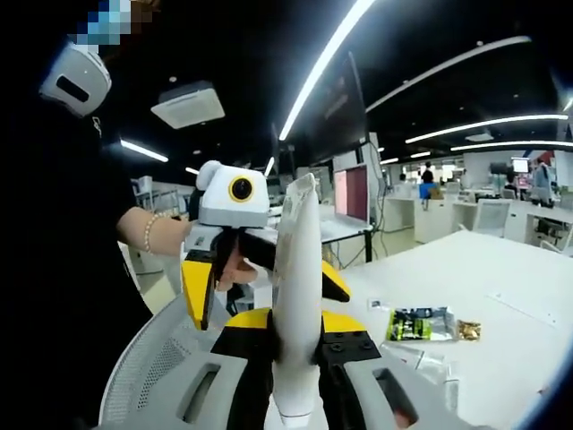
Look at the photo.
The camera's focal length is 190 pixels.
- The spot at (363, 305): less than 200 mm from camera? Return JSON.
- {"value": false}
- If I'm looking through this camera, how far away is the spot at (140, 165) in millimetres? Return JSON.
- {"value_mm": 4043}
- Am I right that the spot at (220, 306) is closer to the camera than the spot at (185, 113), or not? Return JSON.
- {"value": true}
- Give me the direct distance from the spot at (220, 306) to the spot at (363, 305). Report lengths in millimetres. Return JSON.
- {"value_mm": 343}
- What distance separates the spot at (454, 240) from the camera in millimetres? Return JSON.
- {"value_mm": 710}
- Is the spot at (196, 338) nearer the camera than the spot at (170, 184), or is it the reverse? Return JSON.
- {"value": "spot at (196, 338)"}
